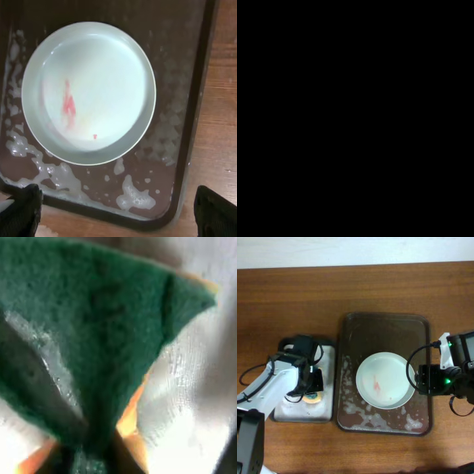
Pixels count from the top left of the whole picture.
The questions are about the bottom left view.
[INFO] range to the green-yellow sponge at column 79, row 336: 8 centimetres
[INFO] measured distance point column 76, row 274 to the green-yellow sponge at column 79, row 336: 2 centimetres
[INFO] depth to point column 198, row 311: 9 centimetres
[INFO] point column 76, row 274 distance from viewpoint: 7 centimetres
